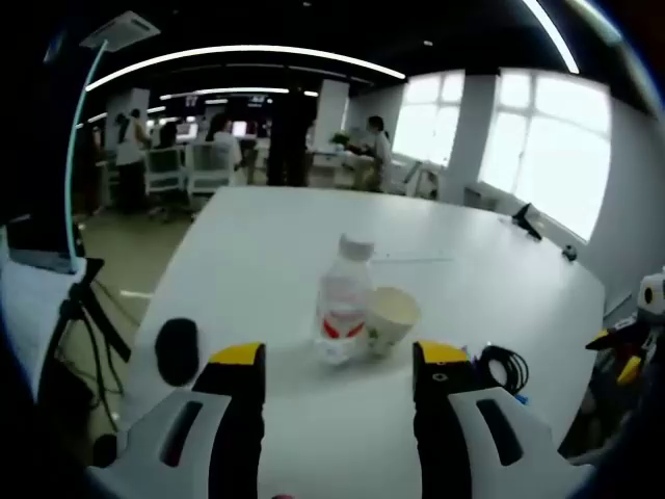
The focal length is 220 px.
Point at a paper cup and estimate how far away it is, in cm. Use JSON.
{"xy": [393, 311], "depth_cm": 25.8}
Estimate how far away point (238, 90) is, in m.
3.919
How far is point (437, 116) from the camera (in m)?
3.004
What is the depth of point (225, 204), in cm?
67.2
